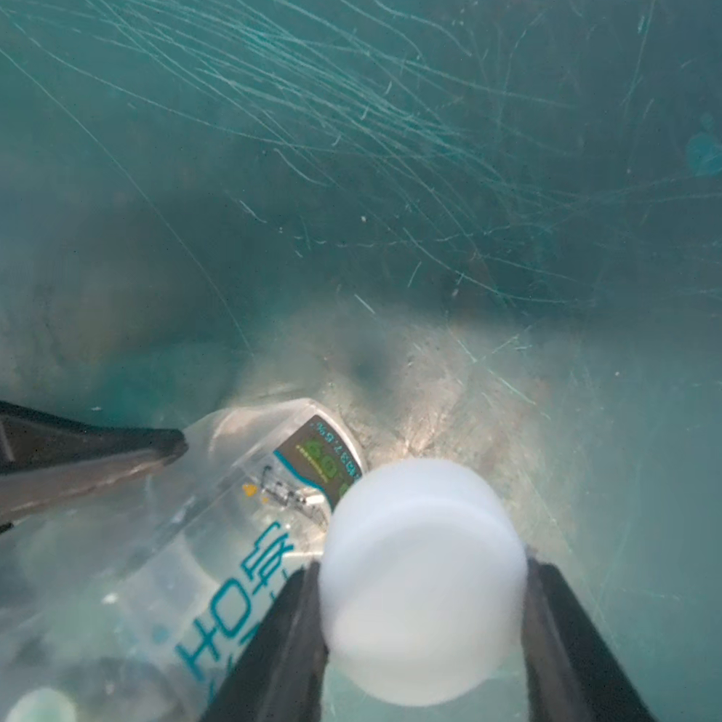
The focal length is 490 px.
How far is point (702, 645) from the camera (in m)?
0.182
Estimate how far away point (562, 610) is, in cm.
8.0
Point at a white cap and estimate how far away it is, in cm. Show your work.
Position in the image: (422, 579)
Endpoints: (320, 571), (523, 593)
Size in the image = √((523 - 320)² + (593 - 571)²) = 204 px
Actual size ≈ 3.7 cm
Depth = focal length · actual size / size in the image = 490 · 3.7 / 204 = 8.9 cm
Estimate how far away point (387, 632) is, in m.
0.087
